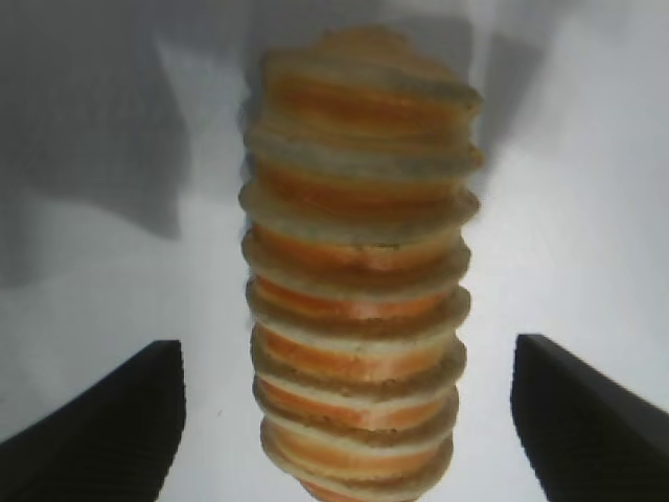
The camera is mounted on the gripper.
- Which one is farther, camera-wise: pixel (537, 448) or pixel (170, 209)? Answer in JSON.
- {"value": "pixel (170, 209)"}
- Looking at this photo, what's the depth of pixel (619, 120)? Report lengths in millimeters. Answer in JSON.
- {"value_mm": 130}
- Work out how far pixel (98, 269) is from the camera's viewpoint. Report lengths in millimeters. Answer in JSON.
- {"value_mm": 155}
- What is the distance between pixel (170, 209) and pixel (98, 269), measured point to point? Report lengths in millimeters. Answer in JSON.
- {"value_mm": 30}
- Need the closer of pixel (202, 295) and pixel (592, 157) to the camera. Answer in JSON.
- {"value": "pixel (592, 157)"}
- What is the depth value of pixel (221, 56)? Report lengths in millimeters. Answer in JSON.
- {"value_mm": 128}
